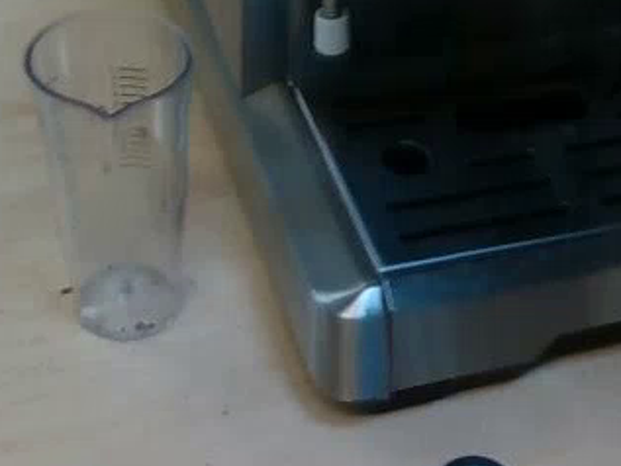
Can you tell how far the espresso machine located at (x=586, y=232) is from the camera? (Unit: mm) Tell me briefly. 426 millimetres.
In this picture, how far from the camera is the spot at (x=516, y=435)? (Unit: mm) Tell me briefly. Maybe 427 millimetres.
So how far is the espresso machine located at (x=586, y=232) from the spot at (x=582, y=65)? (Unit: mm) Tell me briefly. Somewhere around 102 millimetres.
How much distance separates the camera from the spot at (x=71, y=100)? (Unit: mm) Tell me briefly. The spot at (x=71, y=100) sits about 373 millimetres away.
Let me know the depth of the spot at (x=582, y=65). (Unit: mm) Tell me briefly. The camera is 500 millimetres from the spot at (x=582, y=65).
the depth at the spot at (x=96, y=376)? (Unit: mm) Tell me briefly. It's roughly 438 millimetres from the lens.
